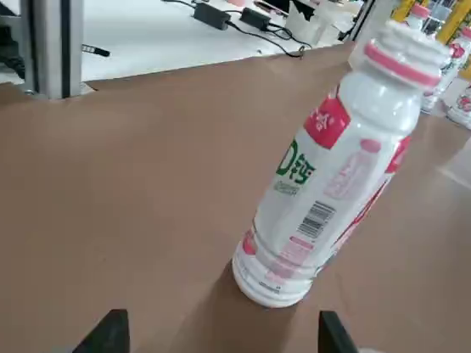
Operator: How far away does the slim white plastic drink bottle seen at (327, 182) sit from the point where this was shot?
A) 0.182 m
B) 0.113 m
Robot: A
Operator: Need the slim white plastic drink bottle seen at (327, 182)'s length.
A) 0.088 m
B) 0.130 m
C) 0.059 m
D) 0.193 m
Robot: D
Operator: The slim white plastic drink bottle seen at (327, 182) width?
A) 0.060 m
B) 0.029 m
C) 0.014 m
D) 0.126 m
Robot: A
